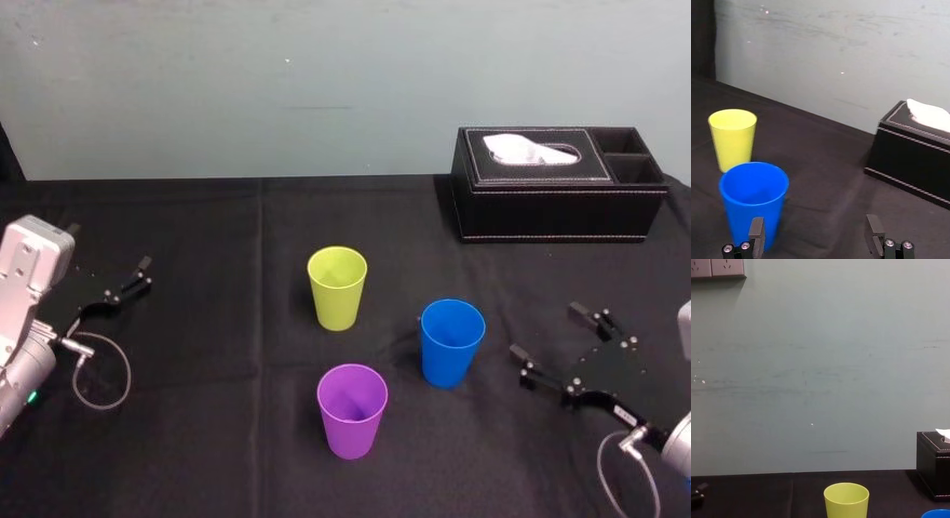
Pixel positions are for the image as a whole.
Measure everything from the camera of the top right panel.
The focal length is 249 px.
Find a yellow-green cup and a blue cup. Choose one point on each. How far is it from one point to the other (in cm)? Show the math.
Yellow-green cup: pixel (733, 138), depth: about 32.7 cm
Blue cup: pixel (754, 198), depth: about 28.3 cm
Offset across the image: about 7.9 cm
Depth offset = 32.7 - 28.3 = 4.4 cm
Distance = sqrt(offset across the image^2 + depth offset^2) = sqrt(7.9^2 + 4.4^2) = 9.0 cm
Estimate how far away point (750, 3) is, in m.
0.880
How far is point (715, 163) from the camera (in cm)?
38.7
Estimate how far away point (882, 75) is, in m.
0.720
